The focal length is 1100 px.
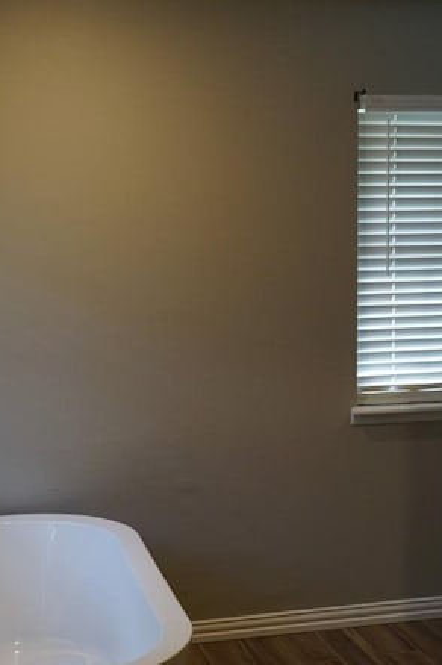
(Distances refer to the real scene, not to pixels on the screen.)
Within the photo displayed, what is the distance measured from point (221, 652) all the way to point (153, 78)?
2142 millimetres

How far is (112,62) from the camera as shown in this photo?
4.00 metres

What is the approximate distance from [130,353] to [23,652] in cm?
113

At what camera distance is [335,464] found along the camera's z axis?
4320 millimetres

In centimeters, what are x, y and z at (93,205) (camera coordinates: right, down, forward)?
(-46, -46, 402)

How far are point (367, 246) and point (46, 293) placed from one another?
4.09ft

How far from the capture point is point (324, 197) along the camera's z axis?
4.22m

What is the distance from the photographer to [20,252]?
157 inches

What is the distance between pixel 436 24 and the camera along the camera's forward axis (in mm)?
4280

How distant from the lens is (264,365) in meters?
4.23

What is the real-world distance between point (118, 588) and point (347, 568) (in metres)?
1.17

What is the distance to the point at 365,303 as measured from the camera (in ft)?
14.2

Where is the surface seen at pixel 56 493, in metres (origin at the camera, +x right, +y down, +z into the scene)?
(-0.61, 0.60, 4.09)

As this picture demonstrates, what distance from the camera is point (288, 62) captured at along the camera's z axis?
414cm

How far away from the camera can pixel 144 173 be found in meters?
4.05

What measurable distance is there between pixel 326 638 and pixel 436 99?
2.13m

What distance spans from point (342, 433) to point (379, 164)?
1.05m

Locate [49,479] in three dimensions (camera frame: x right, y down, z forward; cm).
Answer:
(-64, 55, 408)
